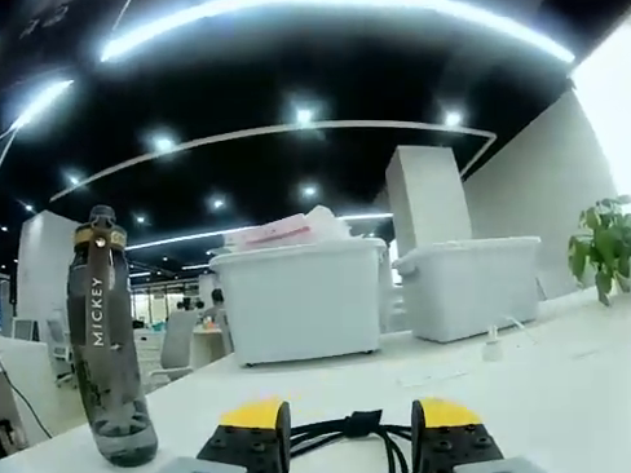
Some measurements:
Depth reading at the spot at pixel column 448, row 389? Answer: Roughly 0.28 m.
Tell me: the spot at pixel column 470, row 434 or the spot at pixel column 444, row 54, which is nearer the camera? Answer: The spot at pixel column 470, row 434.
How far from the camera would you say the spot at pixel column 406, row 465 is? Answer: Roughly 0.14 m.
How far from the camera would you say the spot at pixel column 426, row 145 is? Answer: Roughly 3.35 m.
